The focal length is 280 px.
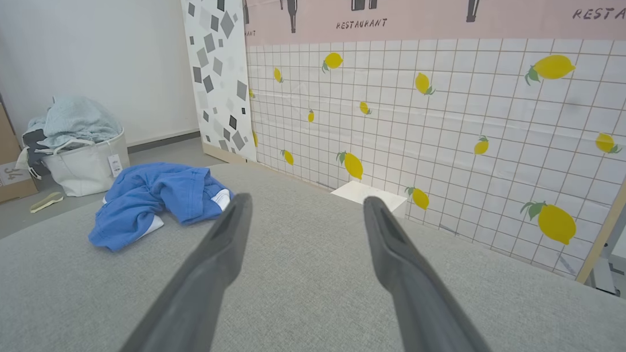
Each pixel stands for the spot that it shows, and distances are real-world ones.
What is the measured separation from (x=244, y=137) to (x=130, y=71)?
3.072 feet

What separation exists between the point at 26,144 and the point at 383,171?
1573mm

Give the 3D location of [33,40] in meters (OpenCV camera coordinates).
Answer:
(-1.433, -0.698, 1.321)

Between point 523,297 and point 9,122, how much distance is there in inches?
75.06

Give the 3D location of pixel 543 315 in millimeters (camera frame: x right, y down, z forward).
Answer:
(215, 130, 269)

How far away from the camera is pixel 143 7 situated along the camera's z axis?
1.635 metres

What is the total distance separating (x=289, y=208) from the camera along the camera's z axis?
1.448 feet

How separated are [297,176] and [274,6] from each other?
2.220 feet

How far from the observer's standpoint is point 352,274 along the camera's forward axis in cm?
30.8

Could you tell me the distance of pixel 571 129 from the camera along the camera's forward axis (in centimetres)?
63.6

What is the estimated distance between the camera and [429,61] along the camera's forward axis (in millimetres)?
779

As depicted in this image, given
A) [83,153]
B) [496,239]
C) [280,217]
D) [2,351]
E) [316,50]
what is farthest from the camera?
[83,153]

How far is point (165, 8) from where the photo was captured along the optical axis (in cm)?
172.7

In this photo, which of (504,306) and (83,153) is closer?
(504,306)

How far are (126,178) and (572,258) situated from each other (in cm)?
98.2

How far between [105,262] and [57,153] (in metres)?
1.247

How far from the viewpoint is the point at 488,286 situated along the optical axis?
0.303m

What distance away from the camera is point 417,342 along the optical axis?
0.065 metres

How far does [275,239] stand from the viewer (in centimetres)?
36.2

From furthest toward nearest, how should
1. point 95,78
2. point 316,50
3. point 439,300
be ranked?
point 95,78
point 316,50
point 439,300

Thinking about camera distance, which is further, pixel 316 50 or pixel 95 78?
pixel 95 78

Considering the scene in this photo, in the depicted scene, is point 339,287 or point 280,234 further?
point 280,234

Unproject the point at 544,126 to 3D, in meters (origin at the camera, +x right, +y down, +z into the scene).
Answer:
(0.530, -0.112, 0.665)
